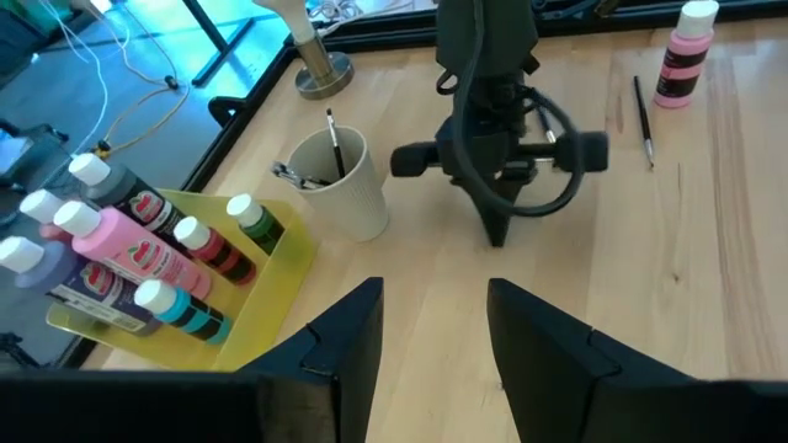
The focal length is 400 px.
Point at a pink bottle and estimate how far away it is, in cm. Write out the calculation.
Location: (111, 240)
Opposite edges: (58, 210), (208, 291)
Apparent size = √((208 - 58)² + (291 - 210)²) = 170 px
Actual size ≈ 16.3 cm
Depth = focal length × actual size / apparent size = 400 × 16.3 / 170 = 38.4 cm
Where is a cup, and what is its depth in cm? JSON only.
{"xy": [349, 202], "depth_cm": 37.5}
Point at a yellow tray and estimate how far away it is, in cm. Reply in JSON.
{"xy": [255, 303], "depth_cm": 36.6}
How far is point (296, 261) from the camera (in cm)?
41.9
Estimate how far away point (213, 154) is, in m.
0.603
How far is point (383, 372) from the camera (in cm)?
35.4
